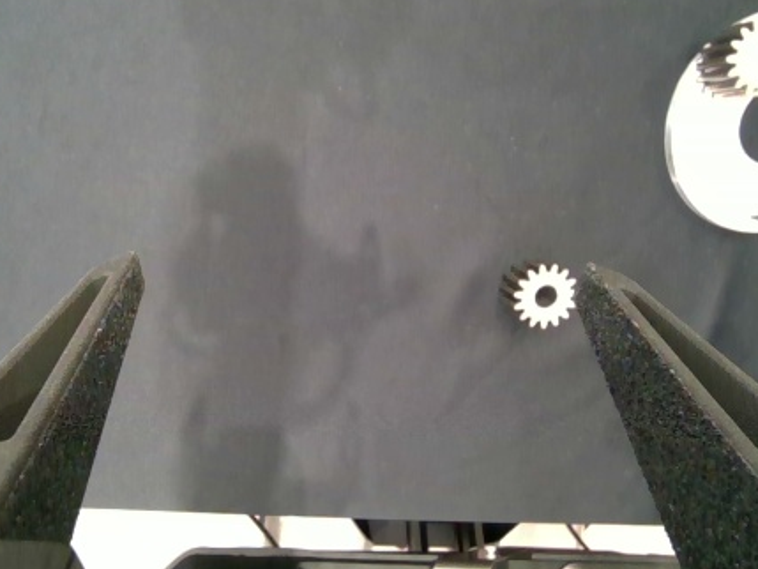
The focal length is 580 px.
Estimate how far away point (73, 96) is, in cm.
34.1
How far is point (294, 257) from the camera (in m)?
0.372
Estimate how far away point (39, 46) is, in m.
0.334
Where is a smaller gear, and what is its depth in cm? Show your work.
Location: (538, 287)
Opposite edges: (535, 325), (540, 263)
Apparent size = sqrt((540 - 535)**2 + (325 - 263)**2) = 62 px
True size ~ 4.0 cm
Depth = focal length * true size / apparent size = 580 * 4.0 / 62 = 37.4 cm
